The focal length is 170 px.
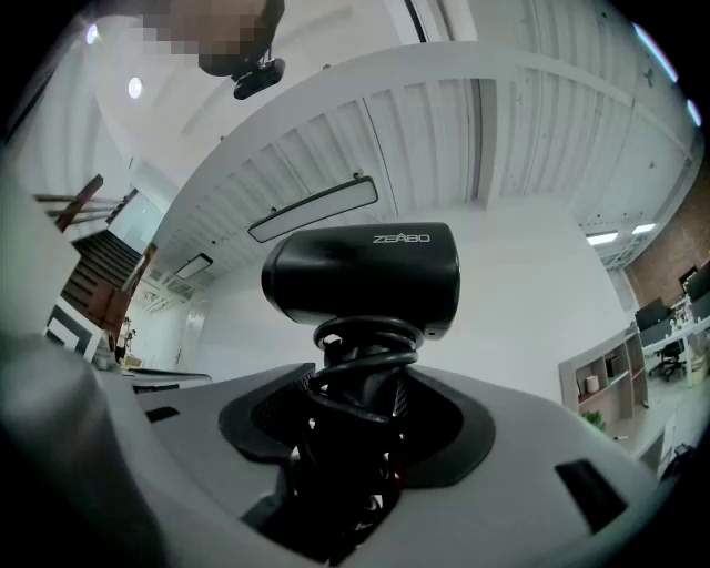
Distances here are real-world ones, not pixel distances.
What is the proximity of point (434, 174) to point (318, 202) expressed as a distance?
101.0cm

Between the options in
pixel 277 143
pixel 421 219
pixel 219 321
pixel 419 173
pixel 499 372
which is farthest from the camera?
pixel 219 321

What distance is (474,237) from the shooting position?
1.193m

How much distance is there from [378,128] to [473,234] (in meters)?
1.115

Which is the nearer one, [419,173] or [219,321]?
[419,173]

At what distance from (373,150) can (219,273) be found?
3.314 metres

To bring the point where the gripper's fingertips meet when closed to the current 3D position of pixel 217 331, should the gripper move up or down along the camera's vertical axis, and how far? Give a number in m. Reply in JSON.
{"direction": "down", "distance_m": 0.659}

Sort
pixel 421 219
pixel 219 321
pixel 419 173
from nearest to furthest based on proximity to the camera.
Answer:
pixel 419 173
pixel 421 219
pixel 219 321

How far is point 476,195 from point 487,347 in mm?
1398

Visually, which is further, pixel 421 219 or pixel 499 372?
pixel 421 219

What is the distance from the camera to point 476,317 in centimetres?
93.6

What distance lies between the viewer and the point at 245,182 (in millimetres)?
1286

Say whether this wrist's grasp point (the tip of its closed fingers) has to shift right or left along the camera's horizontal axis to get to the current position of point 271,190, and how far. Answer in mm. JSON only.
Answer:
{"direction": "left", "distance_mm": 788}

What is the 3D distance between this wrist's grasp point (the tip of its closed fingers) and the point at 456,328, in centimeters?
110.8

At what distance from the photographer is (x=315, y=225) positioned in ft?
5.860

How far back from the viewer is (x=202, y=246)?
6.735 ft

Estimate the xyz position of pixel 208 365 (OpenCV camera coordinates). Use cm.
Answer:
(-205.6, 117.2, 175.8)

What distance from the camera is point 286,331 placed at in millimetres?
1495

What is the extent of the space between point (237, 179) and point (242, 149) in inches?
13.55

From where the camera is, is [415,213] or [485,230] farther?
[415,213]

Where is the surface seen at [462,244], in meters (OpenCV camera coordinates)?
(0.871, -0.305, 1.210)

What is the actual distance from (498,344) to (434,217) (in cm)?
118.1

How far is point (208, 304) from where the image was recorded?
2.504m

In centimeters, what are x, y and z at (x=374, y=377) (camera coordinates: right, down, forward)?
(1.1, 5.5, 8.8)

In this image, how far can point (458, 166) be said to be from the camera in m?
1.124

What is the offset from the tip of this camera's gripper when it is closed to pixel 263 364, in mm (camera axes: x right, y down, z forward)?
(-882, 751, 1316)

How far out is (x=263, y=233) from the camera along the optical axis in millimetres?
1391
